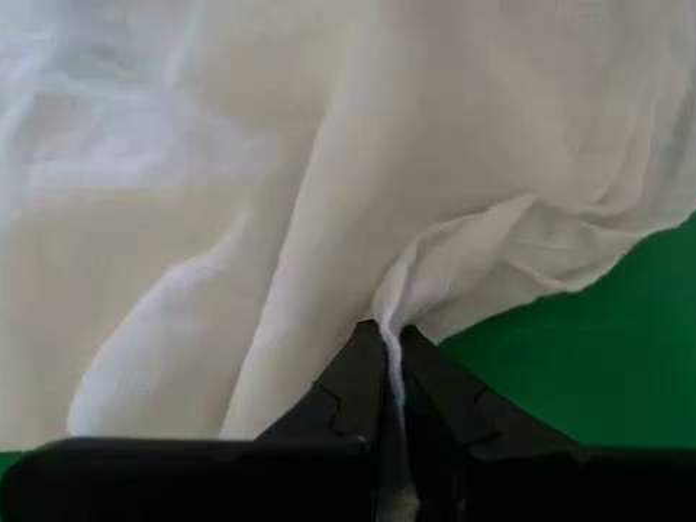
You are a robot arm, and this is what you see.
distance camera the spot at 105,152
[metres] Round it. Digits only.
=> 0.14
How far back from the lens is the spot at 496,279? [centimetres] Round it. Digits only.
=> 13
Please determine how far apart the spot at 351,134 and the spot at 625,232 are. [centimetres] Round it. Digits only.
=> 8
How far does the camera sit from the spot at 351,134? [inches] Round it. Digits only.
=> 5
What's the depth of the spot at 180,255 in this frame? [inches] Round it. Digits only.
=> 5
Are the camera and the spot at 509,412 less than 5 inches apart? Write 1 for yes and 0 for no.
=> 1
